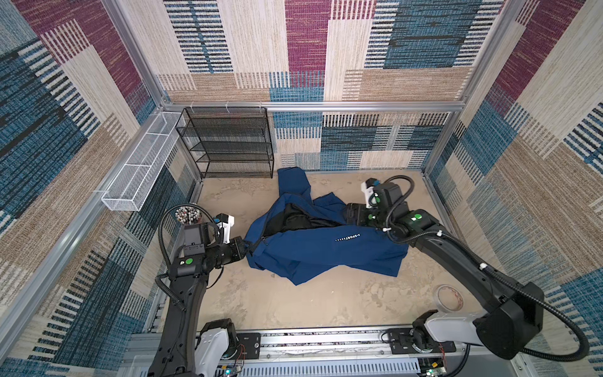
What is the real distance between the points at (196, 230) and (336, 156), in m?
0.798
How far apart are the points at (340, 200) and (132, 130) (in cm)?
83.7
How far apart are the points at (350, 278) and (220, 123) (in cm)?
84.0
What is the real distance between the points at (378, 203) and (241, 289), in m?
0.585
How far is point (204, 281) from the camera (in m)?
0.535
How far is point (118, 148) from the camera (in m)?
0.739
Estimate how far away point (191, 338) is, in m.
0.447
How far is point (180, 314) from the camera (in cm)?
45.3
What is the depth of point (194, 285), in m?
0.501
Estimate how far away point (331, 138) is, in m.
1.117
